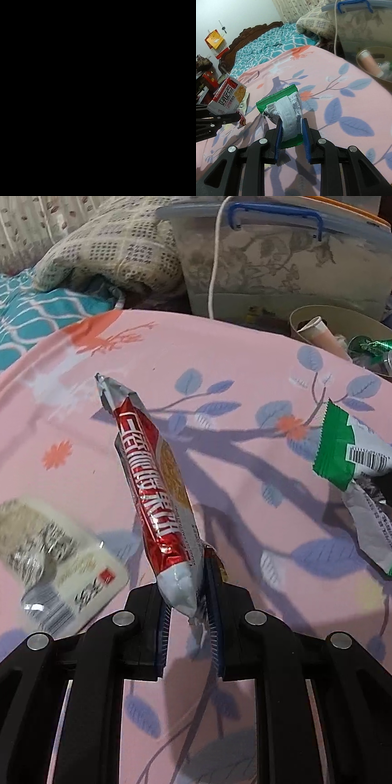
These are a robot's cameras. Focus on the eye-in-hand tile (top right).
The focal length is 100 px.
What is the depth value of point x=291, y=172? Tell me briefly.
About 10.4 cm.
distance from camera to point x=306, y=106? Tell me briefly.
Close to 18.0 cm.
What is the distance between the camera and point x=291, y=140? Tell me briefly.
About 11.6 cm from the camera.
